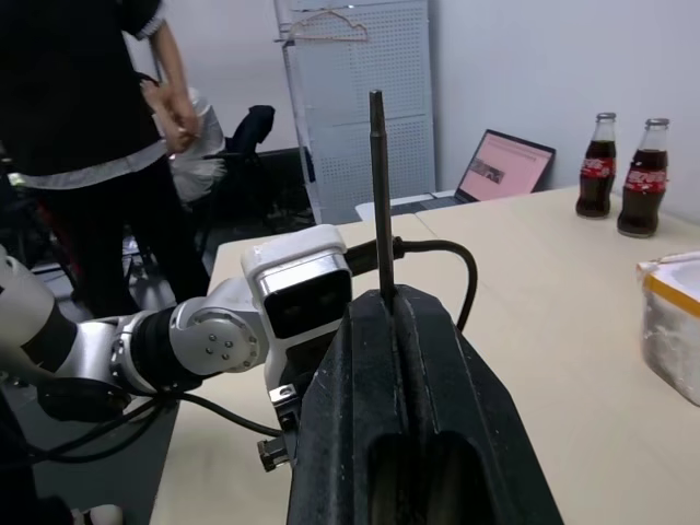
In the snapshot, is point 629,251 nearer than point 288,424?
No

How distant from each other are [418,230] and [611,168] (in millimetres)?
331

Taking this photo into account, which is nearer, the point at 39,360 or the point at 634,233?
the point at 39,360

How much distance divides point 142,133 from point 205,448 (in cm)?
92.5

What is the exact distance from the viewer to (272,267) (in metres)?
0.20

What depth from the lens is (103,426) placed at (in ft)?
1.13

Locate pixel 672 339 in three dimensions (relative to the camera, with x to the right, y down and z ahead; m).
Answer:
(0.292, 0.066, 0.379)

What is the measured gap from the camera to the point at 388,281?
94mm

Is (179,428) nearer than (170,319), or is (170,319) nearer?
(170,319)

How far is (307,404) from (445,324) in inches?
1.09

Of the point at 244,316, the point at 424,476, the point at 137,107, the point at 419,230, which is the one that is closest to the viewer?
the point at 424,476

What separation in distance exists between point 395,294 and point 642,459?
360mm

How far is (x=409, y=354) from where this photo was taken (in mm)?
72

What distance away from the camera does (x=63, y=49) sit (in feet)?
3.00

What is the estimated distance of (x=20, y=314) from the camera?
280 millimetres

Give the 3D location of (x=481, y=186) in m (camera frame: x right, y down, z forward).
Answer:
(0.400, -0.225, 1.241)

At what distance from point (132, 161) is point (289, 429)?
105.5 cm

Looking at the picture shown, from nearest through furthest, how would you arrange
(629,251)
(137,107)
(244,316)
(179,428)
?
(244,316), (179,428), (629,251), (137,107)

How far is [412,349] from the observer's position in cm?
7.1

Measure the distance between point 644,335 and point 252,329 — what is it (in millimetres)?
374

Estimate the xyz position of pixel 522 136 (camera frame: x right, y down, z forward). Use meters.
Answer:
(0.469, -0.337, 1.122)

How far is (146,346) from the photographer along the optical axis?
0.30 meters

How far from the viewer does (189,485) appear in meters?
0.36
